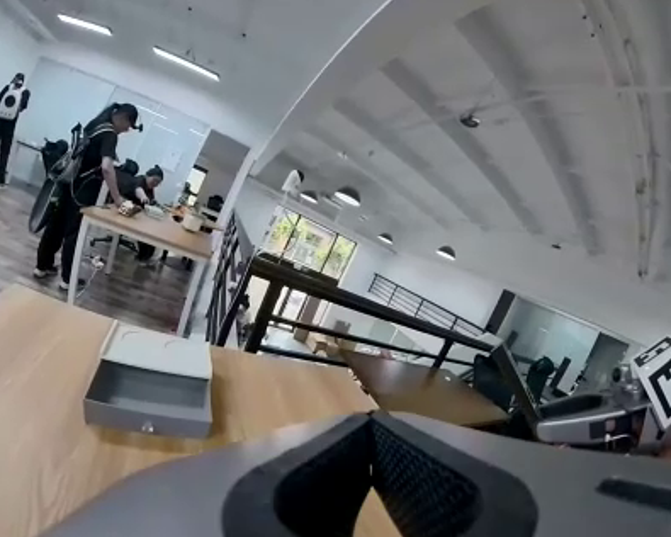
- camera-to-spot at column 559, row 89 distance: 1.7 metres
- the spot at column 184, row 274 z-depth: 3.4 metres
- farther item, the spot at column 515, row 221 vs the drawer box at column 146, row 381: the spot at column 515, row 221
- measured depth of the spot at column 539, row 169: 2.9 metres
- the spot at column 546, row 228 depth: 4.2 metres
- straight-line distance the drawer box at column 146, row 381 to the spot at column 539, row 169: 4.5 metres
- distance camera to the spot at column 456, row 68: 2.3 metres
